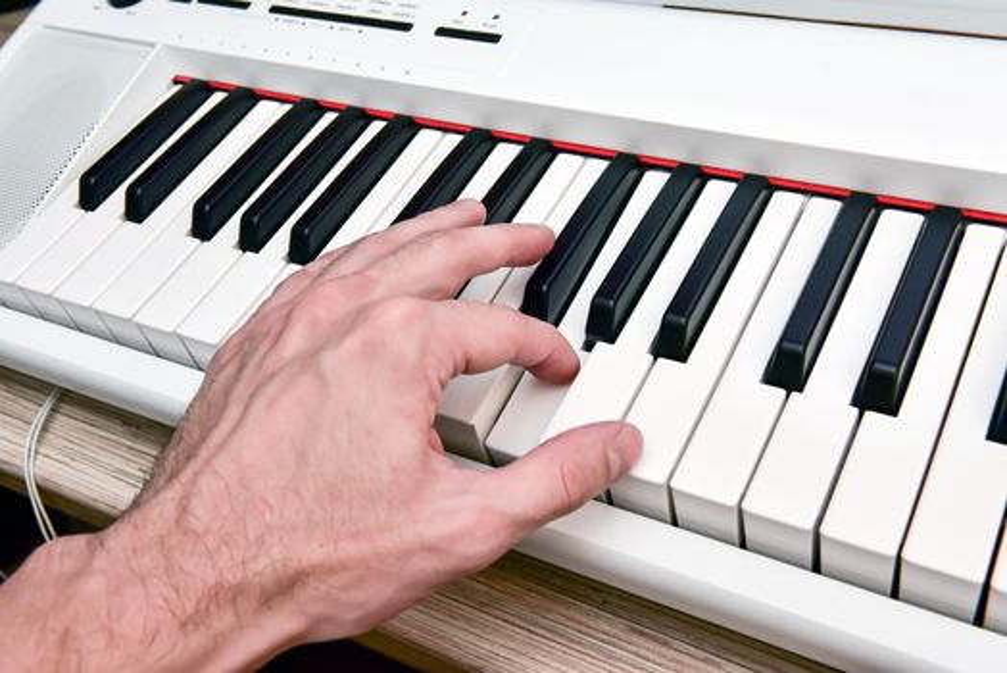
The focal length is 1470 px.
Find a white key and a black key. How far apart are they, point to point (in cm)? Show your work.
White key: pixel (823, 406), depth ≈ 44.7 cm
Black key: pixel (909, 314), depth ≈ 45.8 cm
Offset in the image plane ≈ 4.1 cm
Depth offset = 45.8 - 44.7 = 1.1 cm
Straight-line distance = √(offset in the image plane² + depth offset²) = √(4.1² + 1.1²) = 4.2 cm
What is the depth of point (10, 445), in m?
0.58
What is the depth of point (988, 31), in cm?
50.3
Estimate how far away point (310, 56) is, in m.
0.62
